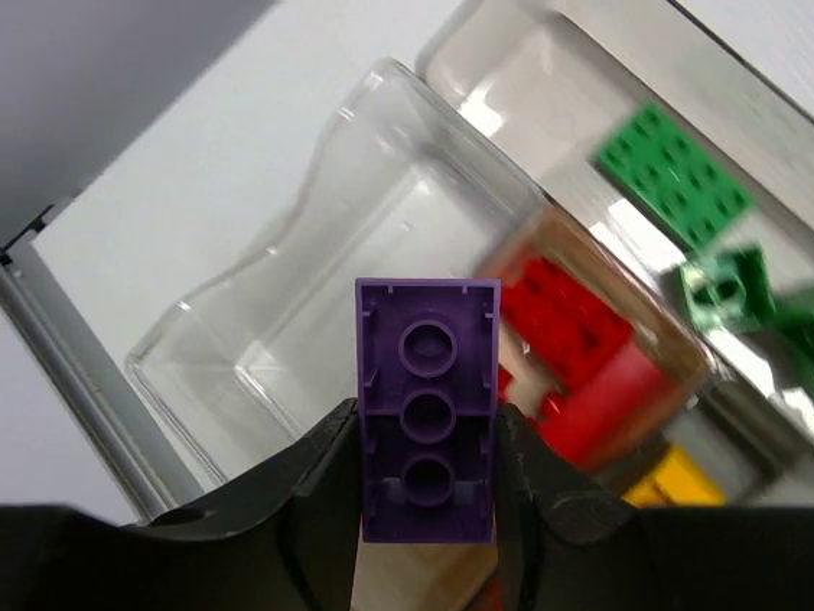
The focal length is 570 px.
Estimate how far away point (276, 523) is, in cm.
7.2
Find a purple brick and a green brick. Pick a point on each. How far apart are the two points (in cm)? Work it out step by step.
Purple brick: pixel (427, 332), depth ≈ 12.8 cm
Green brick: pixel (653, 159), depth ≈ 24.0 cm
Gap in the image plane ≈ 12.0 cm
Depth gap = 24.0 - 12.8 = 11.2 cm
Straight-line distance = √(gap in the image plane² + depth gap²) = √(12.0² + 11.2²) = 16.4 cm
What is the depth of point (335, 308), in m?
0.28
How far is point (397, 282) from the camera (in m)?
0.12
